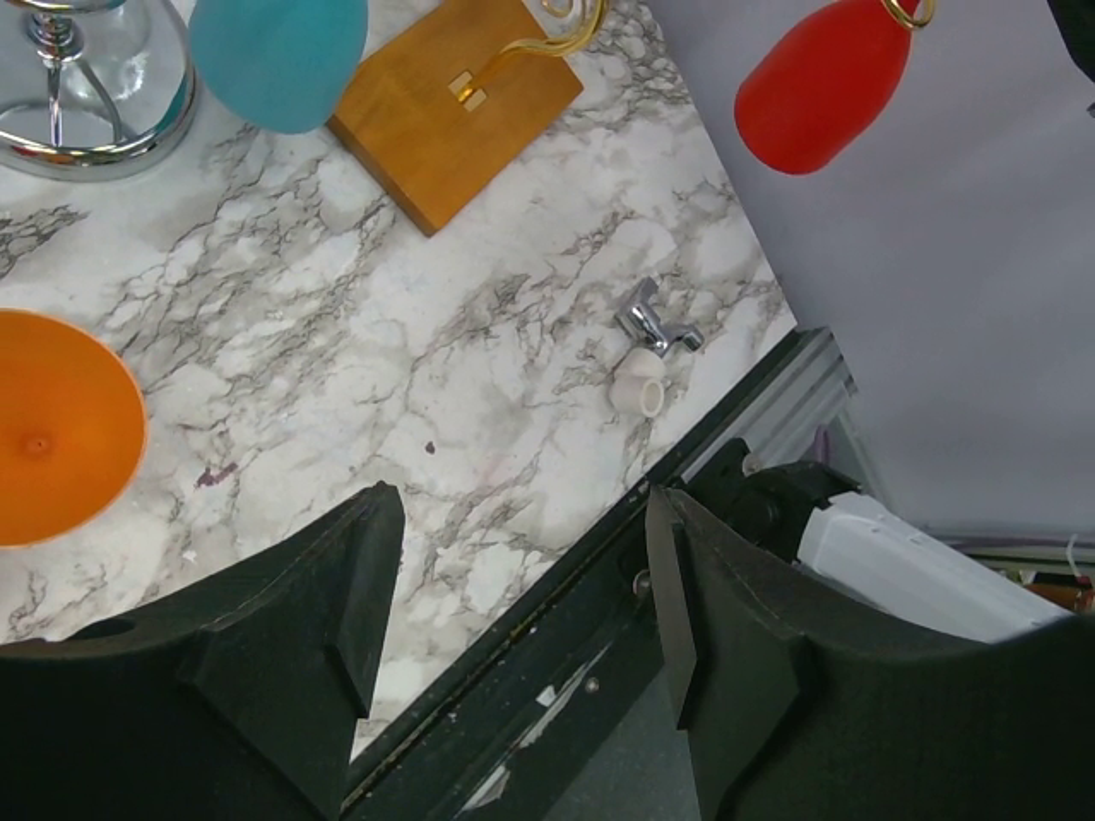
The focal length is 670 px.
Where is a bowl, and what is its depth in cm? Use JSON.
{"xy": [74, 423], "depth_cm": 32.6}
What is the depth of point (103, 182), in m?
0.397
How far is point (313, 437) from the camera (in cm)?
45.3
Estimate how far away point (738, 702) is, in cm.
8.4
